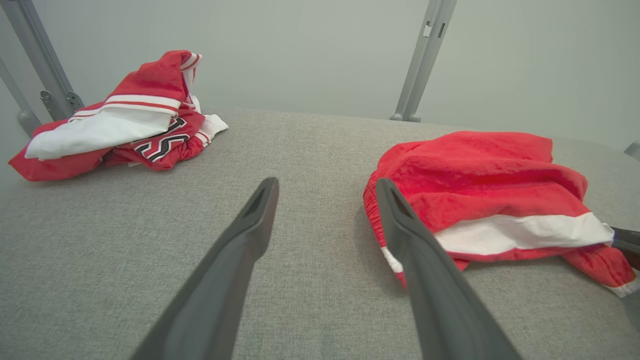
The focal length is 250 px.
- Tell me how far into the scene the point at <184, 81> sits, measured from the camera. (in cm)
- 26.7 centimeters
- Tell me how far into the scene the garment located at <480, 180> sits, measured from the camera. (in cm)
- 21.8 centimeters
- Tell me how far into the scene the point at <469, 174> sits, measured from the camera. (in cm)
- 21.5 centimeters
